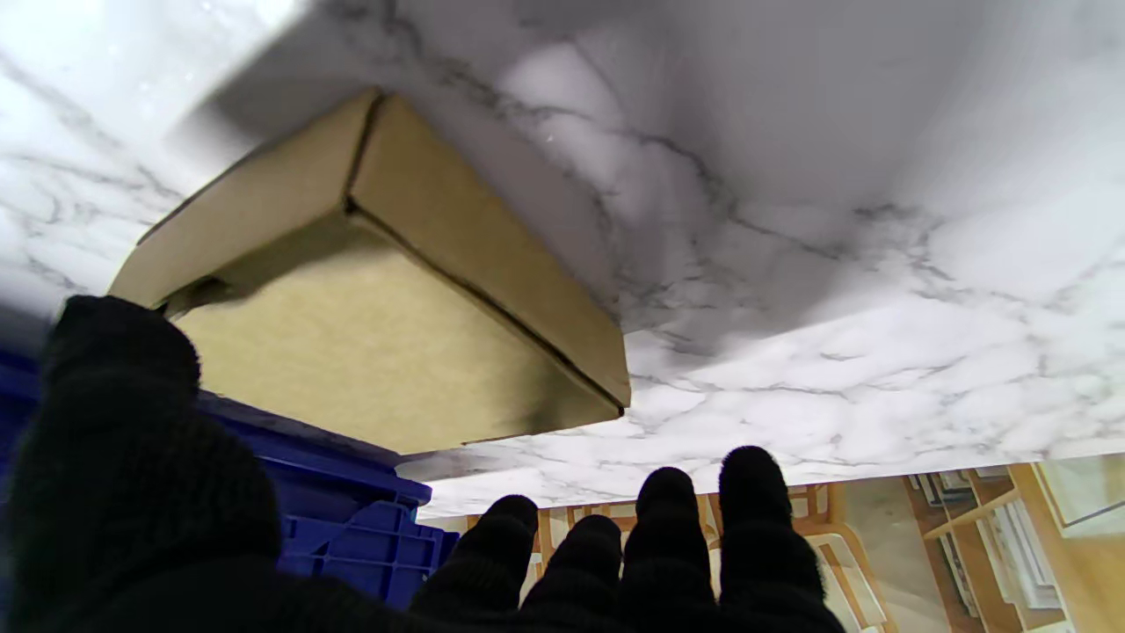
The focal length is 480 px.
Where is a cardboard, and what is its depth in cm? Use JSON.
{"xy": [384, 317], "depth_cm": 10.4}
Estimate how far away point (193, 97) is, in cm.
9.4
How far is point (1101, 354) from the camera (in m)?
0.180
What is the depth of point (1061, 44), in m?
0.082
